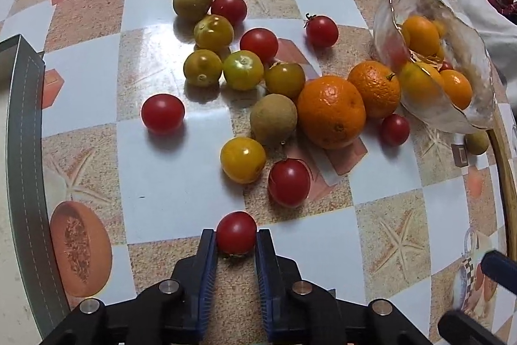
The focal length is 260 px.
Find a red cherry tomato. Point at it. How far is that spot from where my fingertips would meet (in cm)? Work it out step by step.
Where the fingertips would meet: pixel (236, 238), depth ~ 13.1 cm
Red cherry tomato: pixel (162, 112), depth ~ 12.2 cm
Ahead = object depth - fingertip depth = 12.2 - 13.1 = -0.9 cm
Right of the fingertips ~ -3.6 cm
Down from the fingertips ~ -6.3 cm
Distance = sqrt(ahead**2 + right**2 + down**2) = sqrt((-0.9)**2 + (-3.6)**2 + (-6.3)**2) = 7.3 cm
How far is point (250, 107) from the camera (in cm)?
14.8
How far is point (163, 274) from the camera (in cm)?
12.4
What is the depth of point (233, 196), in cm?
13.7
